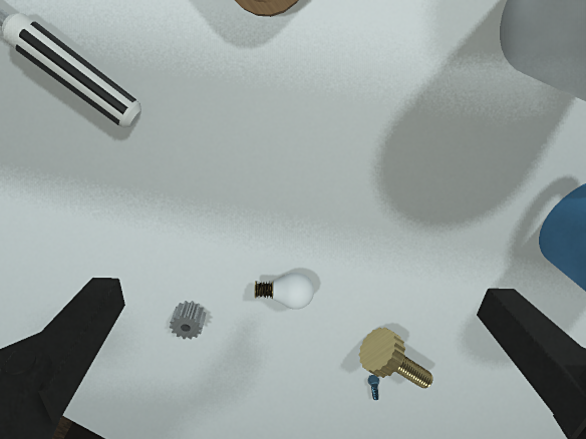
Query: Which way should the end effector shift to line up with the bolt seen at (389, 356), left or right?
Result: Right, no doubt.
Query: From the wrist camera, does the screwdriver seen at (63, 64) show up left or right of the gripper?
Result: Hmm, left.
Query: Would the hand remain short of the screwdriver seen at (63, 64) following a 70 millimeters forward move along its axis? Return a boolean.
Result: True
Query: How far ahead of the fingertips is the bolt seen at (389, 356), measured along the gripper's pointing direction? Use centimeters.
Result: I'd say 11.7 centimeters.
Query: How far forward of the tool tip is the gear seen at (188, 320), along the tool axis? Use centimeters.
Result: Still 13.5 centimeters.
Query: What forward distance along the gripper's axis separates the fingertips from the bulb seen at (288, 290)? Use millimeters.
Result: 127 millimeters along the approach axis.
